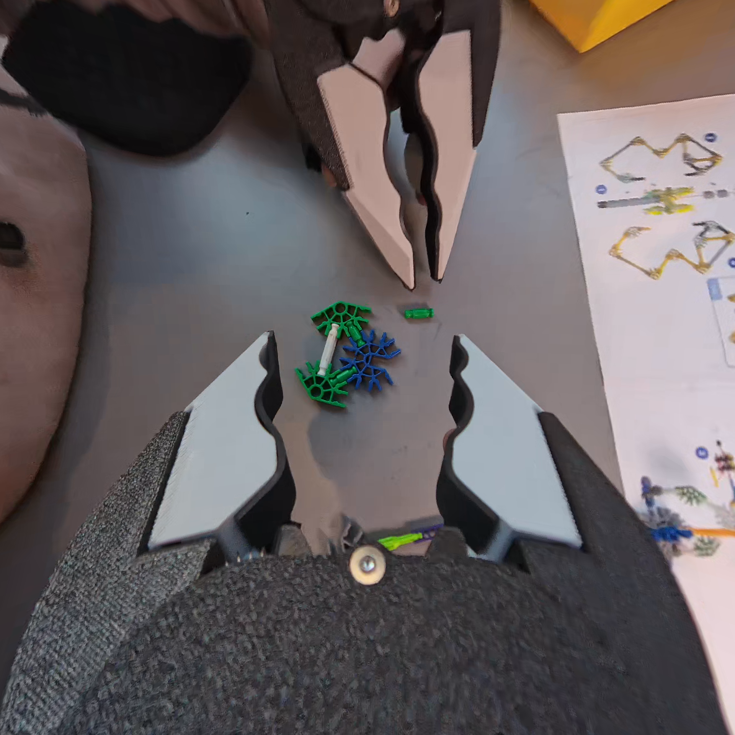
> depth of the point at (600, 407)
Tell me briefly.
Around 0.178 m.
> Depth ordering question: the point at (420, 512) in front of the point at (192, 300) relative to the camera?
Yes.
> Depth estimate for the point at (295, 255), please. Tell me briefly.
Depth: 0.205 m.
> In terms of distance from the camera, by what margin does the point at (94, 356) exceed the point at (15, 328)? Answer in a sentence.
The gap is 0.030 m.
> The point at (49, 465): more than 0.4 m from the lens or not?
No.
